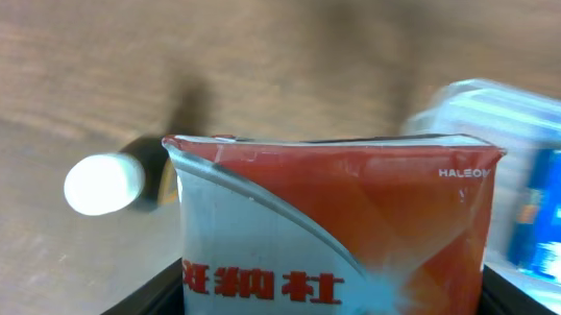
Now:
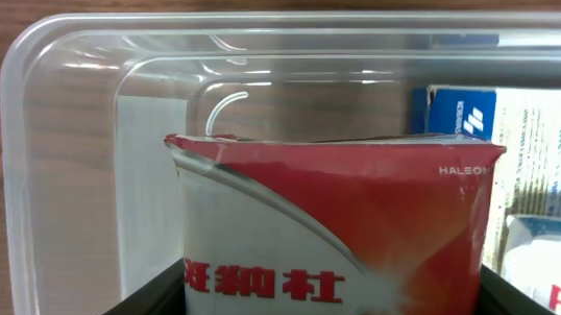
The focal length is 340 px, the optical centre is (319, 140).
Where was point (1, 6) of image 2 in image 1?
[295, 54]
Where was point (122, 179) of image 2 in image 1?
hidden
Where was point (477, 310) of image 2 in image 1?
on the gripper
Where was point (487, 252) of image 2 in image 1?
out of view
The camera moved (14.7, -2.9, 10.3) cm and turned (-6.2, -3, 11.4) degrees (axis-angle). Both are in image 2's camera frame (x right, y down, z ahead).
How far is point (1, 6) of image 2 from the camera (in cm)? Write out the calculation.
In image 1: (295, 54)
Lens distortion: small
Corrected for the turn = (295, 54) rotated by (6.2, 3, -11.4) degrees = (292, 19)
Disparity in x = 292 - 1 = 291 px
Pixels from centre = 292 - 319 = -27 px
Depth = (focal length * move right - pixels from centre * move ahead) / disparity = (340 * 14.7 - (-27) * 10.3) / 291 = (4998 - (-278.1)) / 291 = 5276.1 / 291 = 18.1 cm
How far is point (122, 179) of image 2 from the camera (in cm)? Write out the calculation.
In image 1: hidden, so can't triangulate
Depth ≈ 18.8 cm
